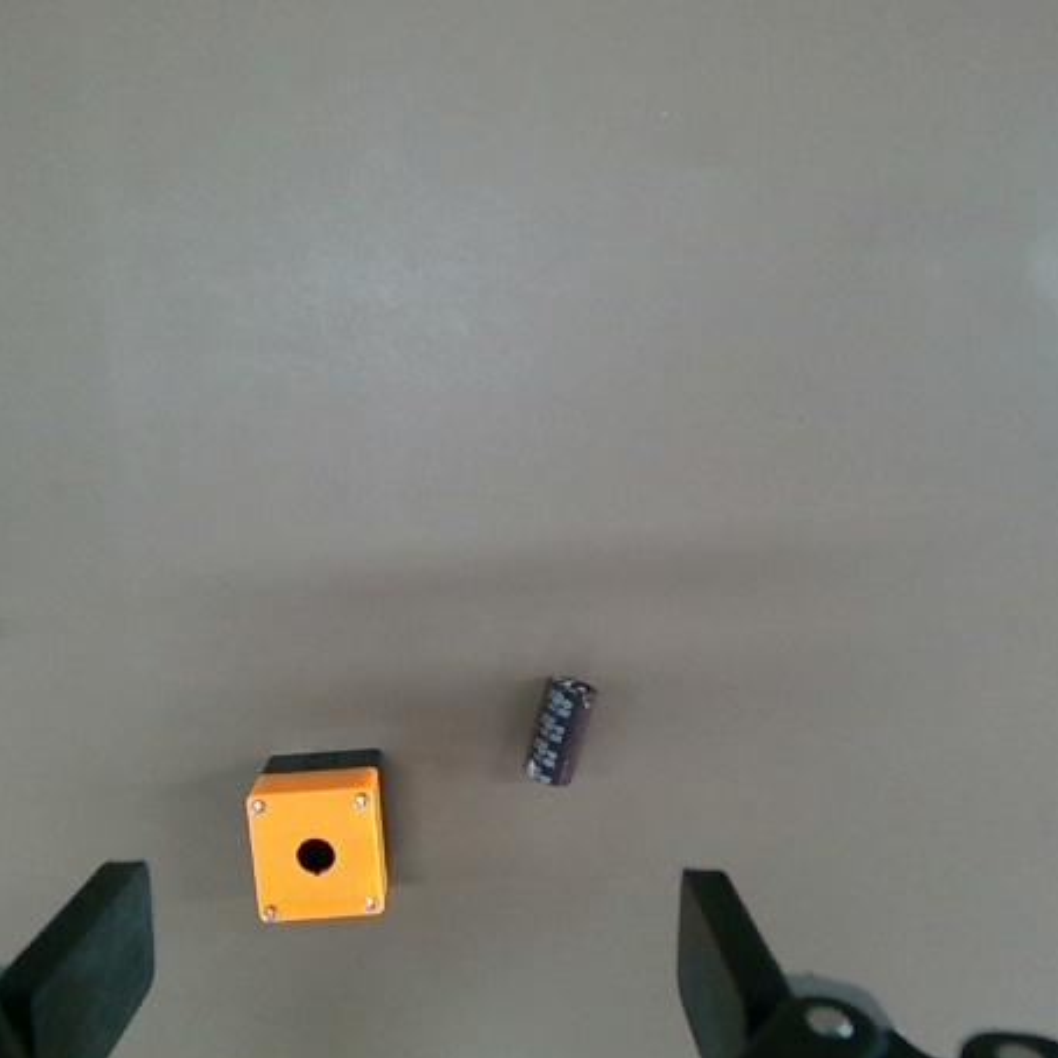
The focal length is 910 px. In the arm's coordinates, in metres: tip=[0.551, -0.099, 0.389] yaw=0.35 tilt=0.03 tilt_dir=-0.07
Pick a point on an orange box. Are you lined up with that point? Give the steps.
Orange box: at (315, 809)
Spot straight below the gripper: (440, 578)
Error right in the image: about -0.072 m
Error up in the image: about -0.122 m
Image right, in the arm's axes = (cos(yaw), sin(yaw)) = (cos(0.35), sin(0.35)) = (0.939, 0.343)
Image up, in the arm's axes = (-sin(yaw), cos(yaw)) = (-0.343, 0.939)
Move = error right * image right + error up * image up = -0.072 * (0.939, 0.343) + (-0.122) * (-0.343, 0.939) = (-0.026, -0.139) m
Goal = tip + move = (0.551, -0.099) + (-0.026, -0.139) = (0.525, -0.238) m
Length of the move = sqrt((-0.026)^2 + (-0.139)^2) = 0.141 m
Lined up (within 0.02 m)? 0.141 >= 0.02, so no
